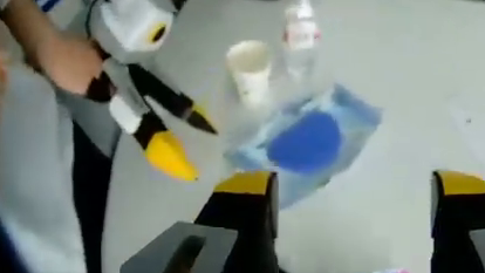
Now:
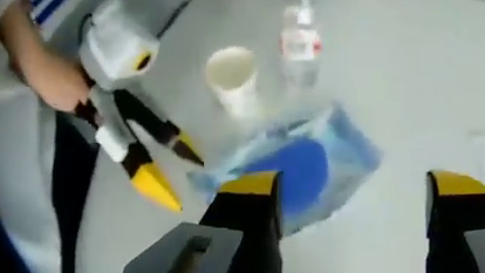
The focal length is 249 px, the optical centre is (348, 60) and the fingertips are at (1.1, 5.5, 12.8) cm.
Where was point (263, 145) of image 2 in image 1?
[280, 121]
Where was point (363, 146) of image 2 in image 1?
[366, 110]
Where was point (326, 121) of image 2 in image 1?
[330, 96]
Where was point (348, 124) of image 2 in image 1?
[350, 97]
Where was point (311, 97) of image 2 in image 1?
[314, 81]
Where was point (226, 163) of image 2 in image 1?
[252, 139]
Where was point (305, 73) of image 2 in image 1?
[307, 60]
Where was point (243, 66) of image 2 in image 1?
[260, 54]
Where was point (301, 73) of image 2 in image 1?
[305, 60]
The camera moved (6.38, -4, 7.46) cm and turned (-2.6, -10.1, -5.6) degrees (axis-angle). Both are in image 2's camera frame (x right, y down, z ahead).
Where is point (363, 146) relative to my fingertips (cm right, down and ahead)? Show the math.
Match in image 1: (366, 110)
Lens distortion: small
Corrected for the turn = (366, 110) rotated by (2.6, 10.1, 5.6) degrees = (406, 103)
Shift in x = 406 - 363 = 43 px
Pixels from centre = 406 - 348 = 58 px
Depth = (focal length × move right - pixels from centre × move ahead) / shift = (249 × 6.38 - 58 × 7.46) / 43 = (1588.62 - 432.68) / 43 = 1155.94 / 43 = 26.9 cm
Right of the camera ≈ 1.6 cm
Down from the camera ≈ 9.8 cm
From the fingertips = (right, down, depth) - fingertips = (1.6, 9.8, 26.9) - (1.1, 5.5, 12.8) = (0.5, 4.3, 14.1) cm
Between the fingers? no
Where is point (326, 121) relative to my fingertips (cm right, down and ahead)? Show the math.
Match in image 1: (330, 96)
Lens distortion: small
Corrected for the turn = (330, 96) rotated by (2.6, 10.1, 5.6) degrees = (371, 85)
Shift in x = 371 - 326 = 45 px
Pixels from centre = 371 - 348 = 23 px
Depth = (focal length × move right - pixels from centre × move ahead) / shift = (249 × 6.38 - 23 × 7.46) / 45 = (1588.62 - 171.58) / 45 = 1417.04 / 45 = 31.5 cm
Right of the camera ≈ -2.9 cm
Down from the camera ≈ 7.9 cm
From the fingertips = (right, down, depth) - fingertips = (-2.9, 7.9, 31.5) - (1.1, 5.5, 12.8) = (-4.0, 2.4, 18.7) cm
Between the fingers? no
